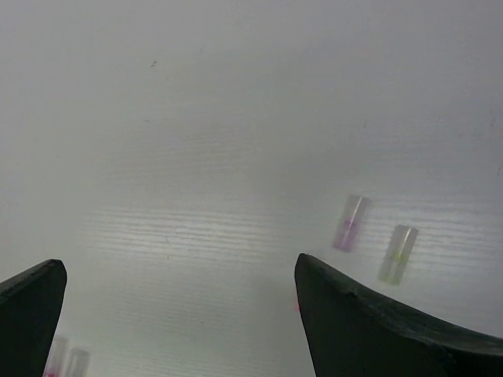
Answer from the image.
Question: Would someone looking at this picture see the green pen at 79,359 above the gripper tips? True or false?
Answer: false

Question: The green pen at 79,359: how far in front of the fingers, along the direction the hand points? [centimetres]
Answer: 4.3 centimetres

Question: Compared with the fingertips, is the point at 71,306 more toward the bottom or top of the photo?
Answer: bottom

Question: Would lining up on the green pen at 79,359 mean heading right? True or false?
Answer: false

